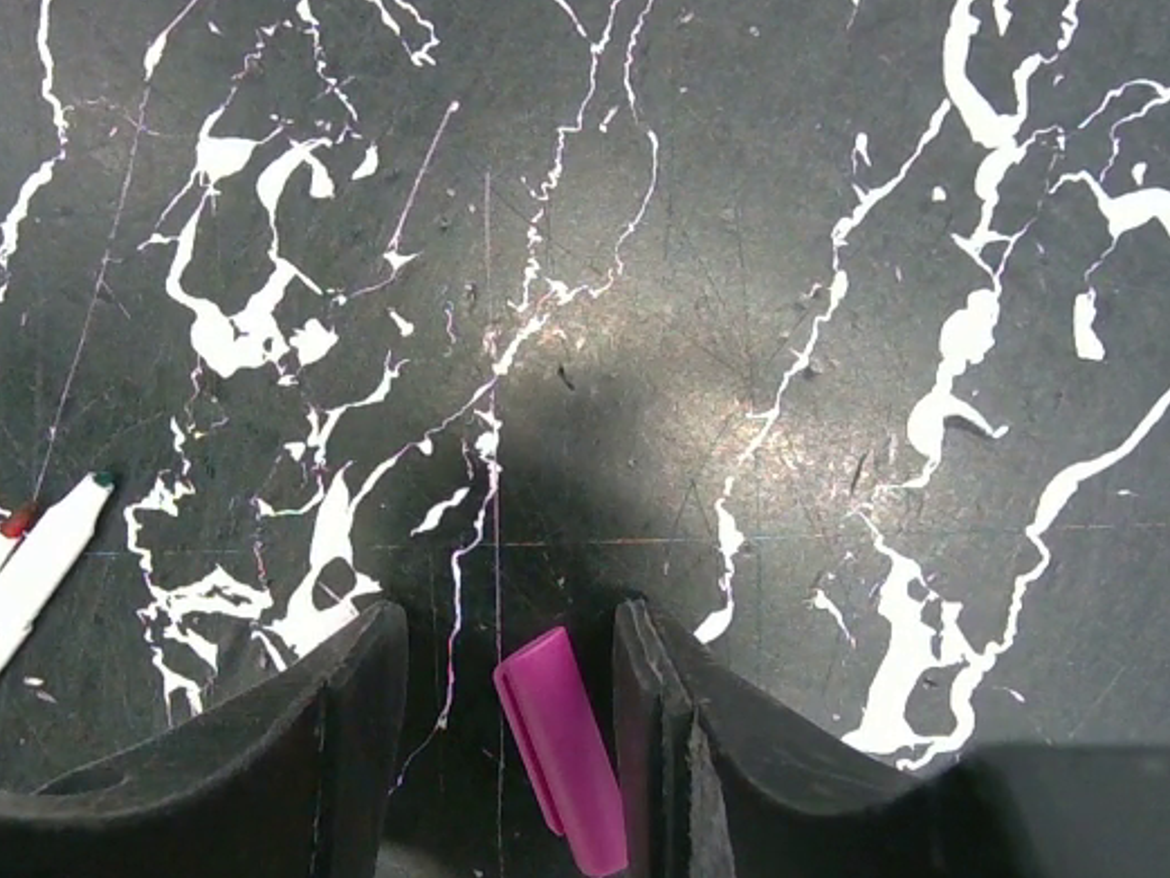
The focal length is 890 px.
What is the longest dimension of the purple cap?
Approx. 1.7in.
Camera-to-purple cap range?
Approx. 5.8in.
